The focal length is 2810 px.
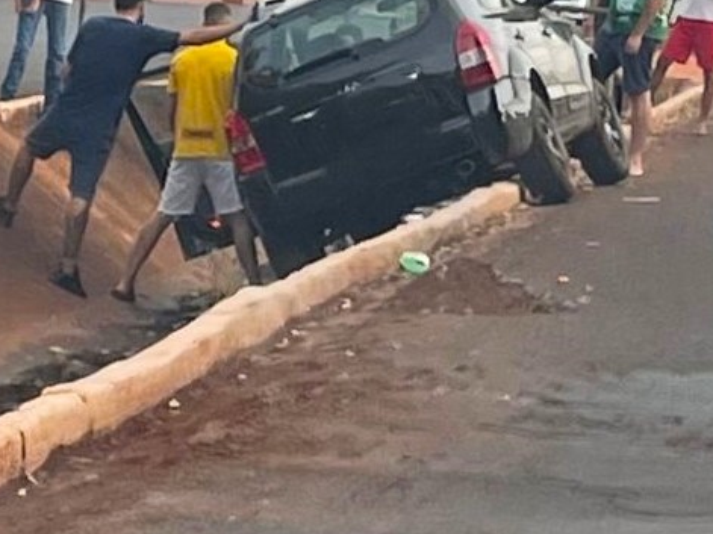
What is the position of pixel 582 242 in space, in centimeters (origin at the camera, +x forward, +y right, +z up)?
(1500, 120, 13)

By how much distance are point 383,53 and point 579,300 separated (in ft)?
8.80

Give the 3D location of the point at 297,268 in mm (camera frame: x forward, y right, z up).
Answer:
(15551, -327, -8)

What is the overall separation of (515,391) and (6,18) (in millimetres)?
26149

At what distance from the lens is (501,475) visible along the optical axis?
9.00 meters

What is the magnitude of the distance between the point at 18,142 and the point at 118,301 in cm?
259

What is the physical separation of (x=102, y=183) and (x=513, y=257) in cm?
613

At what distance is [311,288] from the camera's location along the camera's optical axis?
12702 millimetres

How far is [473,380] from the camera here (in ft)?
35.3

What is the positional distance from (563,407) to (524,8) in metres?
6.56

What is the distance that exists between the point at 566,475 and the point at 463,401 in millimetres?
1342

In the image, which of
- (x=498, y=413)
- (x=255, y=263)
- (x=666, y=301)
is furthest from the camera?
(x=255, y=263)

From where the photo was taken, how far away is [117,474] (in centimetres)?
911

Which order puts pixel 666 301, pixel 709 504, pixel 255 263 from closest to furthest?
pixel 709 504 → pixel 666 301 → pixel 255 263

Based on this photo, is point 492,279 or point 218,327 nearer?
point 218,327

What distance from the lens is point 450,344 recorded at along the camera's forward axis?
11.6m

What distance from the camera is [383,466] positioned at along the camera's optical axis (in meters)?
9.16

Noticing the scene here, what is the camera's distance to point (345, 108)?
15.1m

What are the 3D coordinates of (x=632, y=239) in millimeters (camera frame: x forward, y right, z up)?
(15225, 1491, 148)

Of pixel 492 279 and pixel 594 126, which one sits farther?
pixel 594 126

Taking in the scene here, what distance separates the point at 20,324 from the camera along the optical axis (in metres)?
15.7

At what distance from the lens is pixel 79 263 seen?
1716 centimetres

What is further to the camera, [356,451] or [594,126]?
[594,126]
